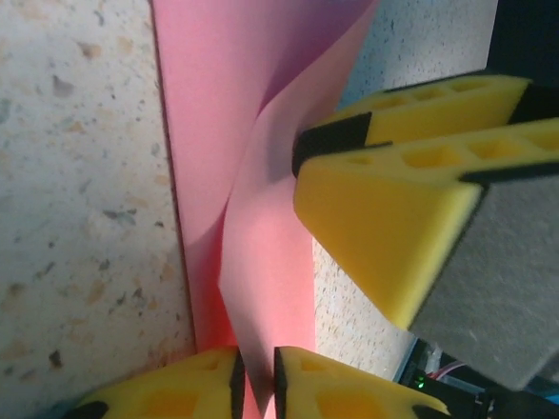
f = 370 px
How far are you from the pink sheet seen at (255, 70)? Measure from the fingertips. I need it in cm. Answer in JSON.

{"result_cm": 7.2}

